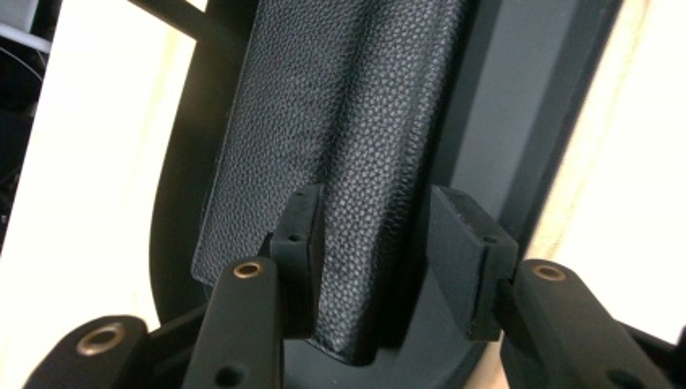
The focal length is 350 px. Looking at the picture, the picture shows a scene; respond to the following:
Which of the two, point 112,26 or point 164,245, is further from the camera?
point 112,26

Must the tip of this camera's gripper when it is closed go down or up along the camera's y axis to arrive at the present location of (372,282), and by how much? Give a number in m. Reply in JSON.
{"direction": "down", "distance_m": 0.026}

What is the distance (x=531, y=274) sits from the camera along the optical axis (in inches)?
2.67

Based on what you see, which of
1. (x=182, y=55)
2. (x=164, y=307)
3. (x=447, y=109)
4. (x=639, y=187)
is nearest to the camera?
(x=639, y=187)

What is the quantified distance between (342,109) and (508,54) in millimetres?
65

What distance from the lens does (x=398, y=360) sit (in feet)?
0.464

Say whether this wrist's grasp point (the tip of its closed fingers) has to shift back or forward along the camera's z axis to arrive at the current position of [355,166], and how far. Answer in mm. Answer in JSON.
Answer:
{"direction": "forward", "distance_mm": 24}

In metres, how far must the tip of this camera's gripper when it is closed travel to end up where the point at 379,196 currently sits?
0.021

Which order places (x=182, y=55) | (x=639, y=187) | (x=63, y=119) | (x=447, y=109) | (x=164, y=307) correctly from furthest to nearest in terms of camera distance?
(x=63, y=119), (x=182, y=55), (x=164, y=307), (x=447, y=109), (x=639, y=187)

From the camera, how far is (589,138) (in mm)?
118

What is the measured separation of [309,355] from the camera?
0.161 meters

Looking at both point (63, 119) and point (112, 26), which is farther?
point (63, 119)

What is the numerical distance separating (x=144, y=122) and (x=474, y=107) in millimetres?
200

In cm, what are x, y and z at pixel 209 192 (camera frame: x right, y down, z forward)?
(-6.8, -0.1, 17.8)

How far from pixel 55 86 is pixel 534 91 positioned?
0.336 m

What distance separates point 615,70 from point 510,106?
3.3cm

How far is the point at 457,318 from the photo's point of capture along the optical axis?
0.280ft

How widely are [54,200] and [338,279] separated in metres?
0.260

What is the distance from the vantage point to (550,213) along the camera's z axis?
0.122 m

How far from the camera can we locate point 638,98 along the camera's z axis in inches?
4.43

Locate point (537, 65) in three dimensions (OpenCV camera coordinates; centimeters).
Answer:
(6.9, -4.6, 12.4)

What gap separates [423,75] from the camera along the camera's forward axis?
0.131 m

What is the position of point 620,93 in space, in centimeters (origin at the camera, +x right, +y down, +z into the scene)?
(9.1, -3.3, 11.5)

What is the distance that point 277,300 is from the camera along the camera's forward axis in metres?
0.062

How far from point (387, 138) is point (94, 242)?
22.3 centimetres

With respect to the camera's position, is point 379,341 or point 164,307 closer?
point 379,341

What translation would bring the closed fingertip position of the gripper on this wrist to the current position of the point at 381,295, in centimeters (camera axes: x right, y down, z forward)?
(0.5, 3.1, 2.2)
